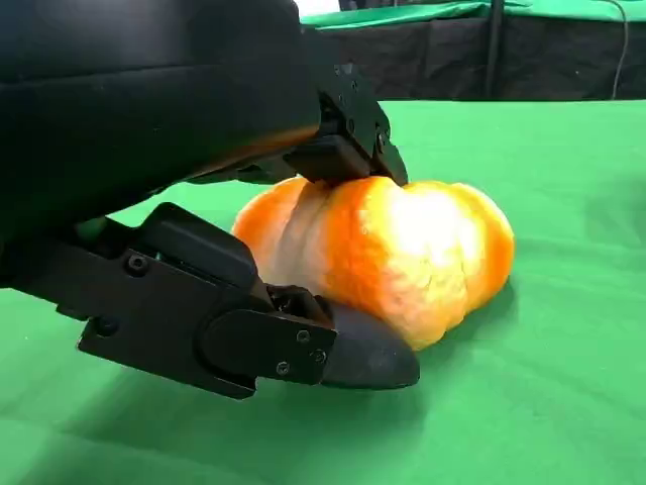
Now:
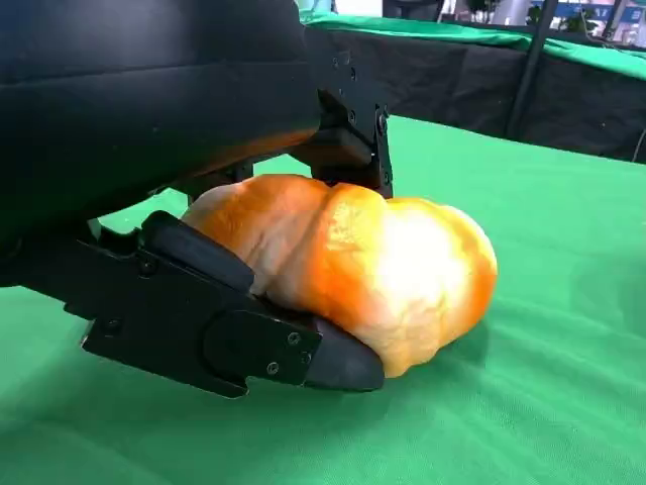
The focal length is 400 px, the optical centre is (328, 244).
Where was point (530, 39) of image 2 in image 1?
[489, 4]
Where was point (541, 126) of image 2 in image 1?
[517, 86]
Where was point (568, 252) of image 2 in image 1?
[572, 189]
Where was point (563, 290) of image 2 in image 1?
[576, 223]
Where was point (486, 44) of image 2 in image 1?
[447, 18]
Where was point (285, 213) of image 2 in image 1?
moved
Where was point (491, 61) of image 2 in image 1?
[455, 32]
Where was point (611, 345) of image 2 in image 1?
[632, 261]
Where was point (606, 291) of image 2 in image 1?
[616, 217]
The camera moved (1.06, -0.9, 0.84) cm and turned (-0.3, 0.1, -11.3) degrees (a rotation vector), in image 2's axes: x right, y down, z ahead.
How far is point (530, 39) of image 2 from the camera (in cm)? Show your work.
In image 1: (489, 4)
Lens distortion: small
Without the rotation = (489, 4) rotated by (0.3, -0.1, 11.3) degrees = (533, 38)
Parallax in x = 533 − 530 = 3 px, too small to triangulate
Depth ≈ 76.9 cm
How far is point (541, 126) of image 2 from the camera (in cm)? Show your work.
In image 1: (517, 86)
Lens distortion: small
Without the rotation = (517, 86) rotated by (0.3, -0.1, 11.3) degrees = (544, 124)
Parallax in x = 544 − 541 = 3 px, too small to triangulate
Depth ≈ 82.1 cm
